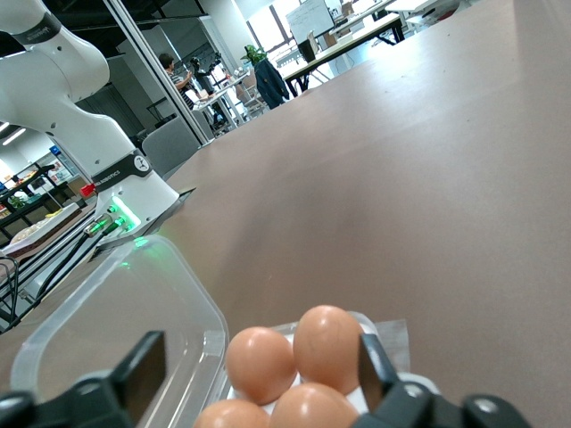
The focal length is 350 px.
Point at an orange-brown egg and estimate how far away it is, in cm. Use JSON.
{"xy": [260, 367], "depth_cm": 18.7}
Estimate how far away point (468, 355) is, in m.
0.189
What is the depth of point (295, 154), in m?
0.659
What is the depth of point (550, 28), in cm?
56.2
